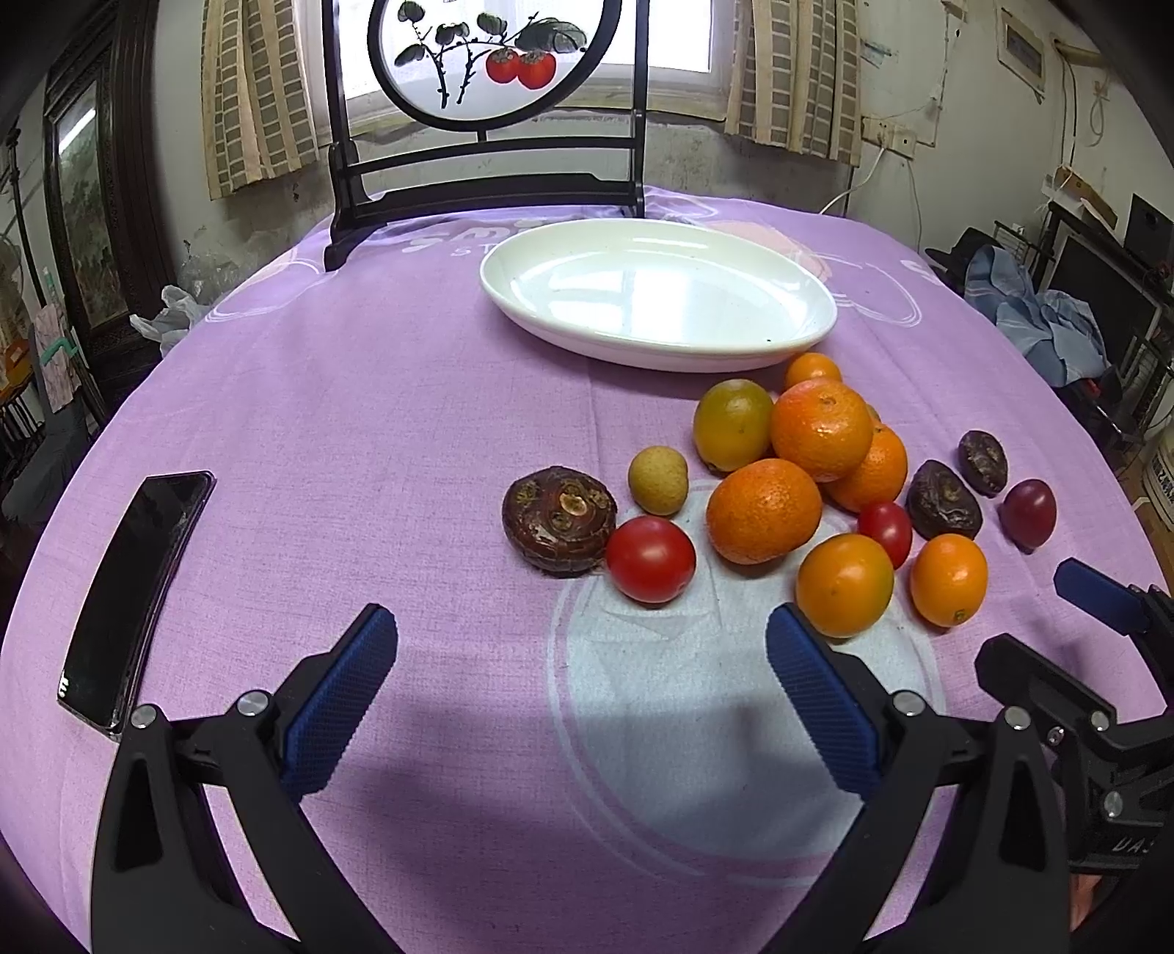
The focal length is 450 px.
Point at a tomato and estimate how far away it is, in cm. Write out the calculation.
Position in the image: (650, 551)
Endpoints: (618, 527), (682, 591)
Apparent span = sqrt((682 - 618)^2 + (591 - 527)^2) = 91 px
Real span ≈ 3.1 cm
Depth = focal length * real span / apparent span = 450 * 3.1 / 91 = 15.3 cm
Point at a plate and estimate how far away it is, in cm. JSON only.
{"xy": [642, 293], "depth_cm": 31.6}
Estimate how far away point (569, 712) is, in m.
0.132
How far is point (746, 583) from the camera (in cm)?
16.4
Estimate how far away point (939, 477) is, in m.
0.173
